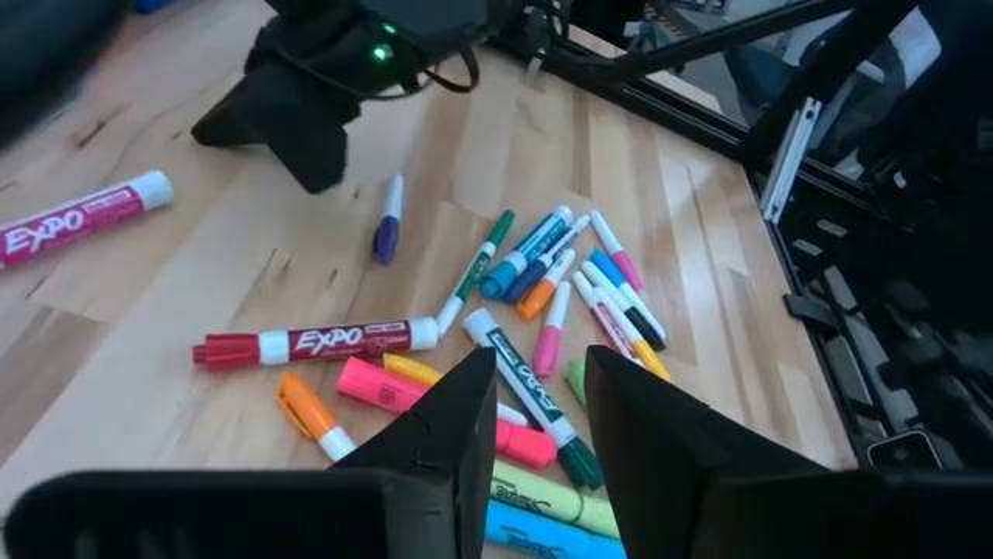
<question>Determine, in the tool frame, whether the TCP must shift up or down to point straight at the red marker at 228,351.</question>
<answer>down</answer>
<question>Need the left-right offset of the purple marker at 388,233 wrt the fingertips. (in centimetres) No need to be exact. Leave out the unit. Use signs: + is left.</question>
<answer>8</answer>
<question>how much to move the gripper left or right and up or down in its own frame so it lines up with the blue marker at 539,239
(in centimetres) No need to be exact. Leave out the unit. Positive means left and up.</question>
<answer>[-2, -4]</answer>
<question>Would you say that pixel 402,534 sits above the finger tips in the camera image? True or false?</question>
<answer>False.</answer>
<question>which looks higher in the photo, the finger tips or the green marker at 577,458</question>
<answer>The finger tips.</answer>
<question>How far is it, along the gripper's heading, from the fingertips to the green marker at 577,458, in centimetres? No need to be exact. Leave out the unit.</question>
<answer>13</answer>
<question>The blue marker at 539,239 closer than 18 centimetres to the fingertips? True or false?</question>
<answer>False.</answer>
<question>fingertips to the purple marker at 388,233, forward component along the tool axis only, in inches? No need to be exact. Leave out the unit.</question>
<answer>9</answer>
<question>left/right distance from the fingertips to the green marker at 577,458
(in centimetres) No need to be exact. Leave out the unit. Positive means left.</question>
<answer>-3</answer>
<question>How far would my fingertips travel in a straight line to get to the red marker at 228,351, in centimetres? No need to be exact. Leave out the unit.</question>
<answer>19</answer>
